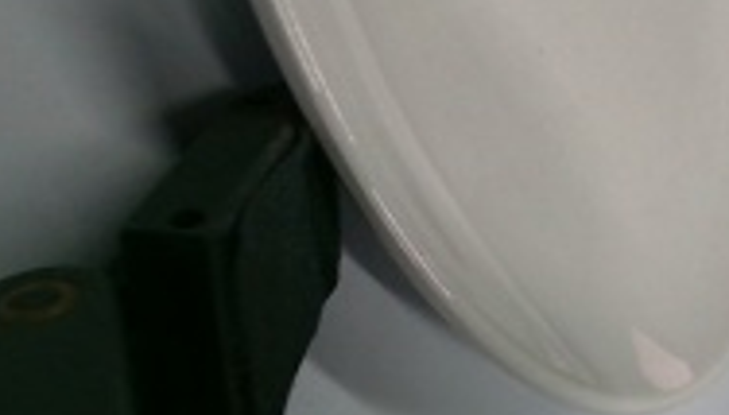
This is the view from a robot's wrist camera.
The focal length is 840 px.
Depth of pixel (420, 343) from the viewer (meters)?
about 0.119 m

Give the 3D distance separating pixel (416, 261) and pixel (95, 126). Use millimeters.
about 33 mm

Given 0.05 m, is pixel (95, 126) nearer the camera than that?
no

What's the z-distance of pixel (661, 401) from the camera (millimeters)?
about 134 mm

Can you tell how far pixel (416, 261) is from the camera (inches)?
about 3.3 in

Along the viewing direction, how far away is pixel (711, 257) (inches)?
about 6.8 in

